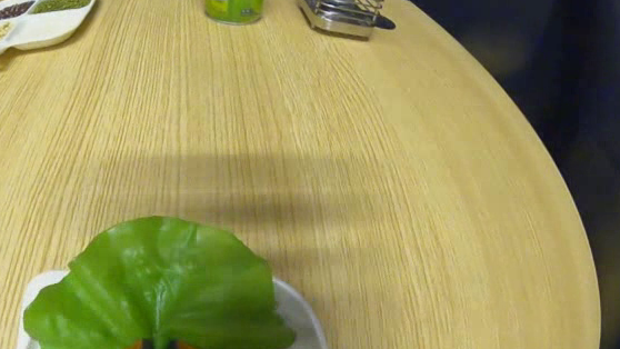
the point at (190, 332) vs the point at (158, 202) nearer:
point at (190, 332)
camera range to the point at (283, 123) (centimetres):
25.5
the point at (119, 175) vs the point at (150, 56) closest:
point at (119, 175)
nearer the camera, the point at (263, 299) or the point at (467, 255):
point at (263, 299)
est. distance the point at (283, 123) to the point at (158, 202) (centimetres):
11.1
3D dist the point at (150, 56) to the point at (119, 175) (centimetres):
14.7
